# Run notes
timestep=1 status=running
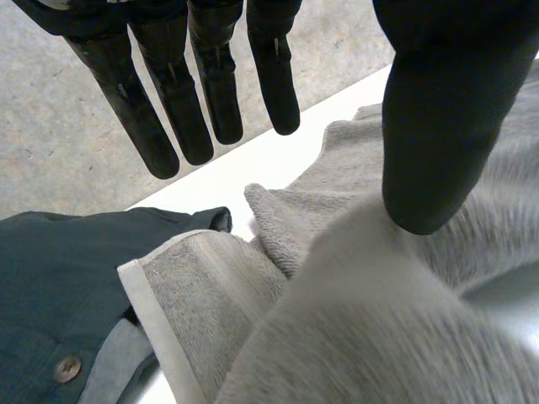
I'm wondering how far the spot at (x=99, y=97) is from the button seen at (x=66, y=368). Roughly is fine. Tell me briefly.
I'd say 20 inches.
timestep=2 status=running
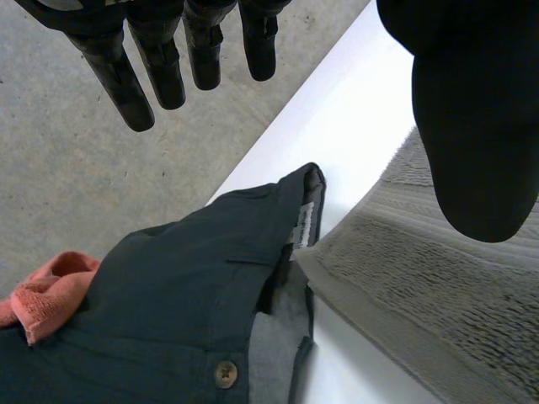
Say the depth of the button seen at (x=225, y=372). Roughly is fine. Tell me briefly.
I'd estimate 9 inches.
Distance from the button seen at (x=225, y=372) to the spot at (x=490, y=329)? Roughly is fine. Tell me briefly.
Approximately 6 inches.
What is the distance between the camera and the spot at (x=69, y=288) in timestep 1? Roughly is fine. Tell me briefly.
That's 11 inches.
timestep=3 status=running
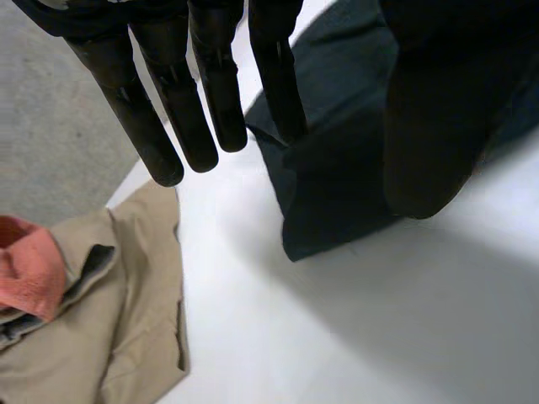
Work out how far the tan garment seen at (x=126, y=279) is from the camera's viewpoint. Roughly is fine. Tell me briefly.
12 inches, roughly.
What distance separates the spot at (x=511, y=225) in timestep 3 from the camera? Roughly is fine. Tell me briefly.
It's roughly 5 inches from the lens.
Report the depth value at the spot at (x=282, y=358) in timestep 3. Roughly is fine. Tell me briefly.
Its depth is about 7 inches.
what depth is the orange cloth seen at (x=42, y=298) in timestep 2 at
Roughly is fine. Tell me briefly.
Roughly 11 inches.
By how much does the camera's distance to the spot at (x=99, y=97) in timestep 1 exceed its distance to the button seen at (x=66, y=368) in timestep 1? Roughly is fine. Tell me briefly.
That's about 14 inches.
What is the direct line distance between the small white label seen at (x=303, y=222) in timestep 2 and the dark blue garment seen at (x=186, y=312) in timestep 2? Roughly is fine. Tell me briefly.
About 5 inches apart.
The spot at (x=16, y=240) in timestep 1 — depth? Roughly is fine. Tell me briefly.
Roughly 12 inches.
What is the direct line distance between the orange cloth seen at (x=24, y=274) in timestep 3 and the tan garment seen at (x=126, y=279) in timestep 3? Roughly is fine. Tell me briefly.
I get 3 inches.
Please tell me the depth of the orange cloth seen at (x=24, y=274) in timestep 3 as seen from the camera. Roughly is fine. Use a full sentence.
The camera is 10 inches from the orange cloth seen at (x=24, y=274) in timestep 3.
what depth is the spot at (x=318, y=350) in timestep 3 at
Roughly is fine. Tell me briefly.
The spot at (x=318, y=350) in timestep 3 sits about 6 inches away.
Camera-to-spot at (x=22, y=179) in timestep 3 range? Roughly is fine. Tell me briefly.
21 inches, roughly.
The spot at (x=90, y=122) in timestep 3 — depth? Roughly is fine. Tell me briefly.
Looks like 22 inches.
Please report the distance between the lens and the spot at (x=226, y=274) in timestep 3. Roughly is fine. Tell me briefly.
I'd say 9 inches.
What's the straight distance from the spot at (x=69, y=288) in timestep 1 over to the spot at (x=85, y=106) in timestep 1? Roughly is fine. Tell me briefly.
Best guess: 17 inches.
